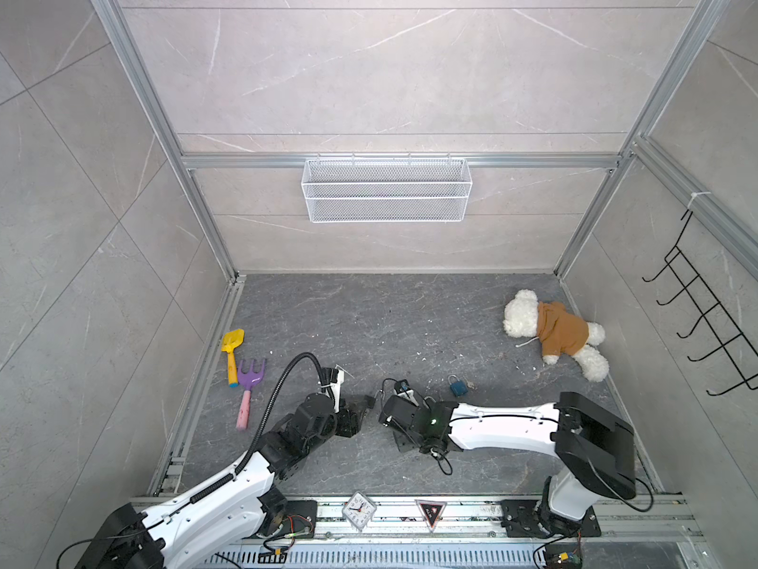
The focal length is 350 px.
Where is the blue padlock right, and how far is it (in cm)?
(459, 388), 94.4 cm
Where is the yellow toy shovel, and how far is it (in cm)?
(233, 339), 103.3 cm
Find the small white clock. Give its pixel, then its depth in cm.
(359, 510), 74.6 cm
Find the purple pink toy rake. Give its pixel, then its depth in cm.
(253, 378), 95.7 cm
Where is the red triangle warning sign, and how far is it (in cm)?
(431, 510), 75.3 cm
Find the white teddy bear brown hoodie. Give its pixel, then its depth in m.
(559, 331), 0.978 m
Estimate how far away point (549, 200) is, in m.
1.055
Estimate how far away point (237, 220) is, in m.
1.099
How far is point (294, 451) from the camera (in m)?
0.616
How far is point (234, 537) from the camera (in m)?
0.591
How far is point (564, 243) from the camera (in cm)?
118.5
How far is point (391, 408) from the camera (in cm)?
65.5
